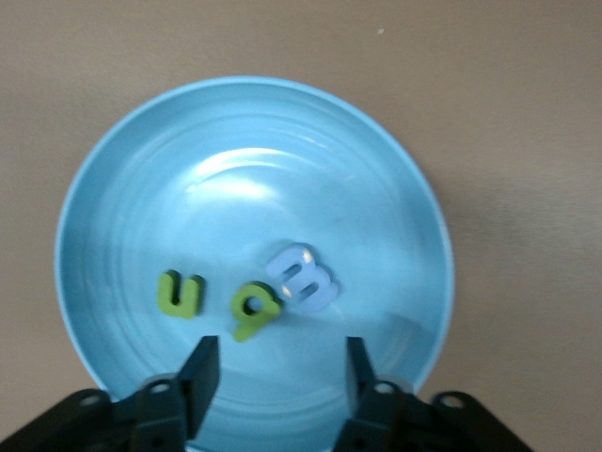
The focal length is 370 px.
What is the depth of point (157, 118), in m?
0.18
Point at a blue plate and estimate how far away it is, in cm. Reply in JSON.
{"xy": [229, 169], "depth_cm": 19.3}
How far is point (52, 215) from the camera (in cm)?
21.0
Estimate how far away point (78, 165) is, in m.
0.20
